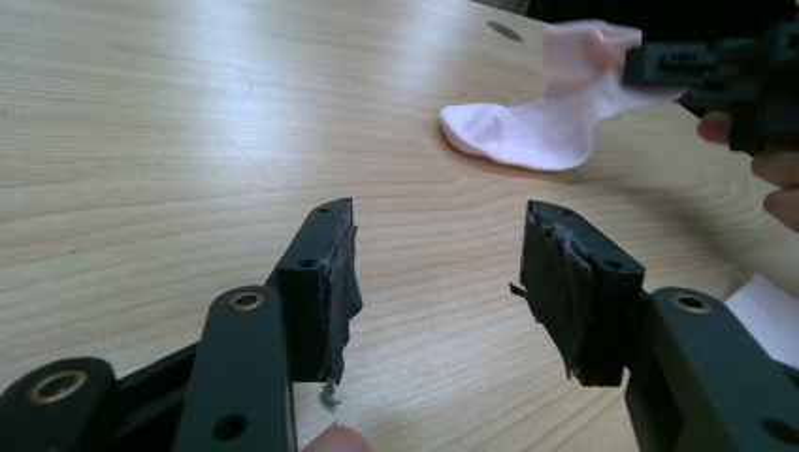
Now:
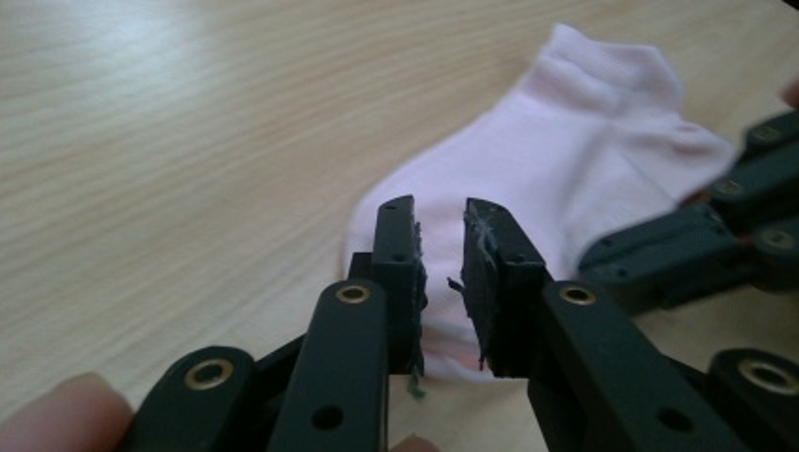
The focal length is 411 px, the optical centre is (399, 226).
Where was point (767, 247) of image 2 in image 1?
out of view
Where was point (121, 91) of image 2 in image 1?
[474, 223]
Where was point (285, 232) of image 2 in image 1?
hidden
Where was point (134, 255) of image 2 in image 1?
[513, 347]
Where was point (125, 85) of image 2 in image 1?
[475, 220]
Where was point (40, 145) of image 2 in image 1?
[441, 250]
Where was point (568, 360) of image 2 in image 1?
on the gripper
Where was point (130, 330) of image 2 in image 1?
[525, 404]
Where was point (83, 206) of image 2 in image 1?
[475, 301]
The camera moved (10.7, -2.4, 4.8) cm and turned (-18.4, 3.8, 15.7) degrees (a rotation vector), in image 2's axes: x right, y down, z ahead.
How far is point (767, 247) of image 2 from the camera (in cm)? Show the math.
Match in image 1: out of view, so can't triangulate
Depth ≈ 10.1 cm
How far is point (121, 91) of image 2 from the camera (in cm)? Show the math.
Match in image 1: (474, 223)
Lens distortion: small
With the camera's turn undone = (474, 223) rotated by (18.4, -3.8, -15.7) degrees = (428, 70)
Disparity in x = 428 - 121 = 307 px
Pixels from centre = 428 - 399 = 29 px
Depth = (focal length × move right - pixels from centre × move ahead) / disparity = (411 × 10.7 - 29 × 4.8) / 307 = (4397.7 - 139.2) / 307 = 4258.5 / 307 = 13.9 cm
